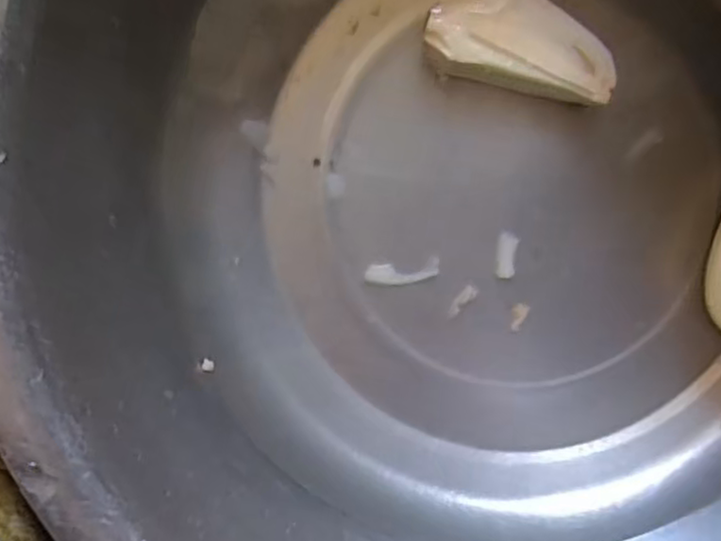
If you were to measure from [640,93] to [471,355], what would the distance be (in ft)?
0.504

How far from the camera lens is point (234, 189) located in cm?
32.9

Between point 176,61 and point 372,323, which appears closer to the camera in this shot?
point 176,61

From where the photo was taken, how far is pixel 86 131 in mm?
262

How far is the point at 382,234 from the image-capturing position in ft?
1.110

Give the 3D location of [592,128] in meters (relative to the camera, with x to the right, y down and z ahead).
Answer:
(0.114, -0.070, 0.333)

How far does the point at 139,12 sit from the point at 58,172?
7.2cm

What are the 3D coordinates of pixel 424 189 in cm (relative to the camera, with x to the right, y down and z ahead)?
(3.1, -4.0, 33.6)

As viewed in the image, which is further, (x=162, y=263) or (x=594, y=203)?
(x=594, y=203)

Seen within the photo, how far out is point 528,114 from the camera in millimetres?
331

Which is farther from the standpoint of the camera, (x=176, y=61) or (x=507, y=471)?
(x=507, y=471)

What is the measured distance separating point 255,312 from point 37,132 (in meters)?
0.129

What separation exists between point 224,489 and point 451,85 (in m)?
0.210

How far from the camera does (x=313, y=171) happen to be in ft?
1.097

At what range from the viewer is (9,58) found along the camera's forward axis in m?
0.224

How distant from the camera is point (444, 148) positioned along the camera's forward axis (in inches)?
13.09

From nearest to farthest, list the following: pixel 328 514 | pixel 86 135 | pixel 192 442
pixel 86 135, pixel 192 442, pixel 328 514

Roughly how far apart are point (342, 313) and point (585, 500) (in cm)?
15.6

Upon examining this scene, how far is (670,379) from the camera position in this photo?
0.350m

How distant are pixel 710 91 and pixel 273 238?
0.228m

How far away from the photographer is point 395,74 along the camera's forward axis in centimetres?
33.0

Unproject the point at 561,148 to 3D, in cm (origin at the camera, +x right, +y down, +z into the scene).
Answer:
(9.9, -6.0, 33.4)

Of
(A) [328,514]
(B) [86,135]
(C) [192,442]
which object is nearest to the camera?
(B) [86,135]
